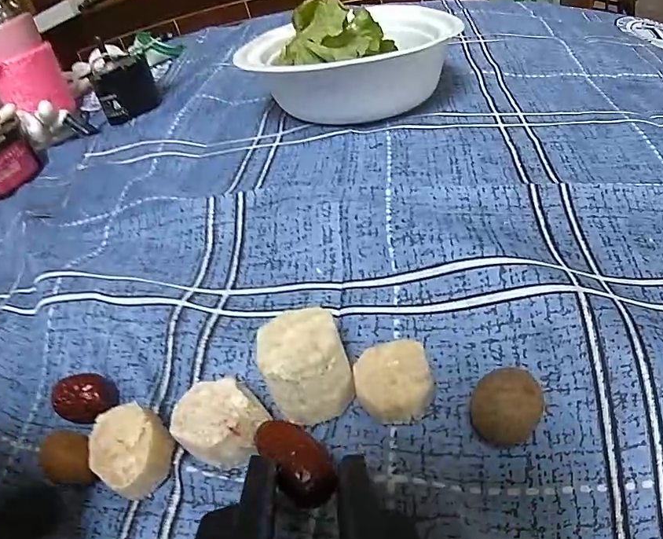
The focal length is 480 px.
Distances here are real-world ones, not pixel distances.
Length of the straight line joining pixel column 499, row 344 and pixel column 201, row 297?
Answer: 12.0 centimeters
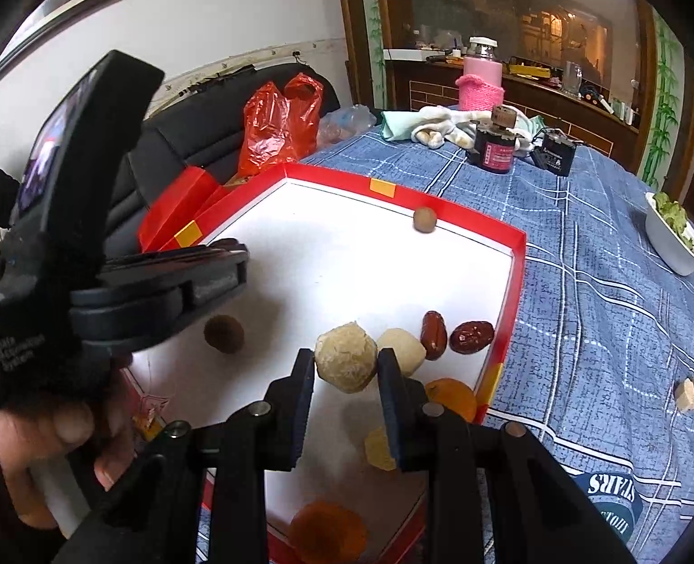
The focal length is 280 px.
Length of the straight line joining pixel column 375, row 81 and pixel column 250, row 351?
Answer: 169.7 centimeters
